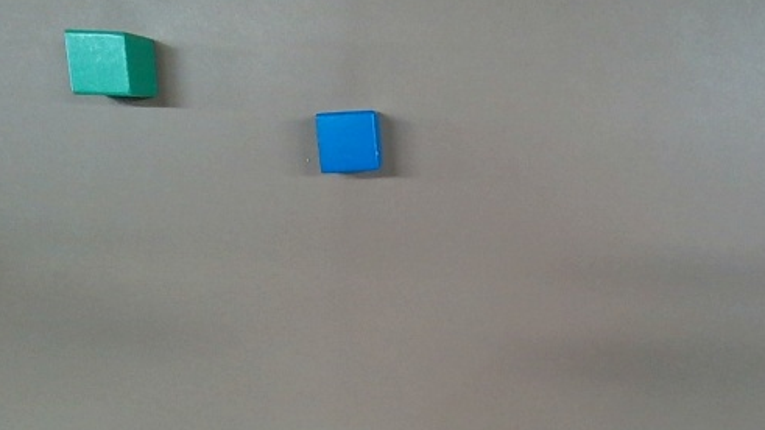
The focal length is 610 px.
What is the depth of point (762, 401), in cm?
63.1
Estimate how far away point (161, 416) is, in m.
0.628
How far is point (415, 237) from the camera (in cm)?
58.0
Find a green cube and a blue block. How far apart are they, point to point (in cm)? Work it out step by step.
Green cube: at (109, 64), depth ~ 48.6 cm
Blue block: at (349, 140), depth ~ 51.4 cm
Gap in the image plane ~ 19.9 cm
Depth gap = 51.4 - 48.6 = 2.8 cm
Straight-line distance = sqrt(gap in the image plane**2 + depth gap**2) = sqrt(19.9**2 + 2.8**2) = 20.1 cm
